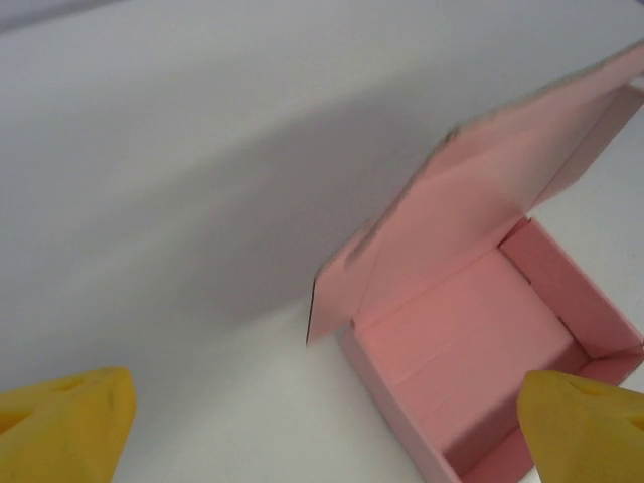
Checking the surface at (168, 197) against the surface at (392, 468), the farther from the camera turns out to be the surface at (168, 197).
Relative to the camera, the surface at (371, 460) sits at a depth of 8.5 in.
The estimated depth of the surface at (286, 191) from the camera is 11.3 in.
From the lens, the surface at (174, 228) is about 10.3 in away.
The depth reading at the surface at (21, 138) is 10.8 in.
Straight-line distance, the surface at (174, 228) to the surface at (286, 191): 3.2 in.
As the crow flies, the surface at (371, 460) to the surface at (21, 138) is 12.3 in.
